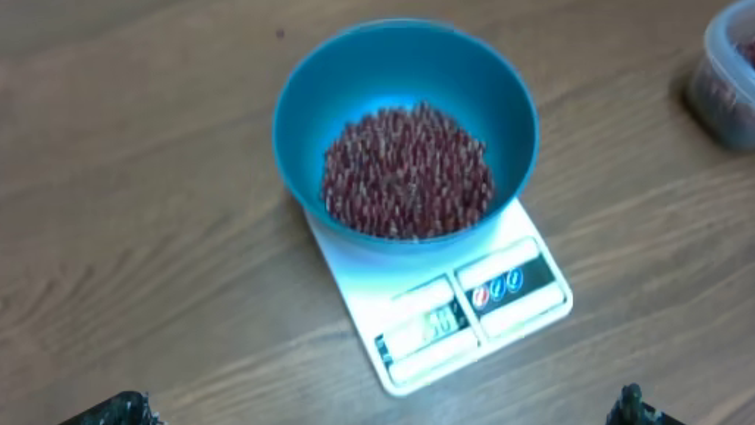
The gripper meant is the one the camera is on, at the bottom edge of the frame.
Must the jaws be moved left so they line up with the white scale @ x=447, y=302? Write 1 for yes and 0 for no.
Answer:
0
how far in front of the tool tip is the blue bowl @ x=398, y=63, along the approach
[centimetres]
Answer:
30.8 centimetres
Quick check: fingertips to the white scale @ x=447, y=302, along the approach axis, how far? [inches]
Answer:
8.7 inches
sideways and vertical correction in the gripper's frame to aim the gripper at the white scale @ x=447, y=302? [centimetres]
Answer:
4.4 centimetres to the right / 11.2 centimetres down
